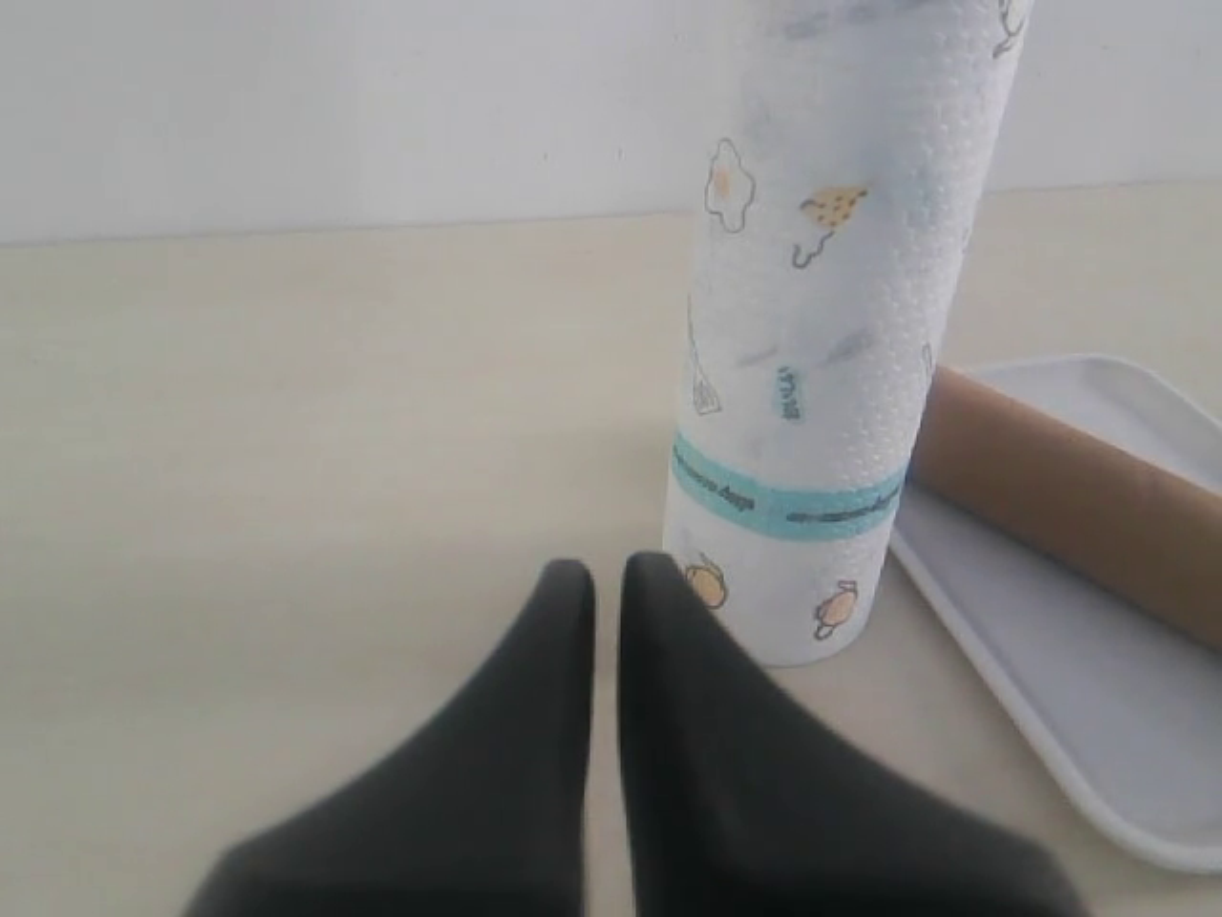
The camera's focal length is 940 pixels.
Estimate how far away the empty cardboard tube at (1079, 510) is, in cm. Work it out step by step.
Real size ≈ 4.7 cm
Edges: (1054, 557), (1114, 448)
Size in pixels = √((1114 − 1054)² + (557 − 448)²) = 124 px
Depth = focal length × real size / size in pixels = 940 × 4.7 / 124 = 35.6 cm
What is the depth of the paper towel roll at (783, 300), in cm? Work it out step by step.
Real size ≈ 7.6 cm
Edges: (693, 276), (940, 343)
Size in pixels = √((940 − 693)² + (343 − 276)²) = 256 px
Depth = focal length × real size / size in pixels = 940 × 7.6 / 256 = 27.9 cm
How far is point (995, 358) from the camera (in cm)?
52.2
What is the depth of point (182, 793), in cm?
29.4
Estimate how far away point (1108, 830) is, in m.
0.29
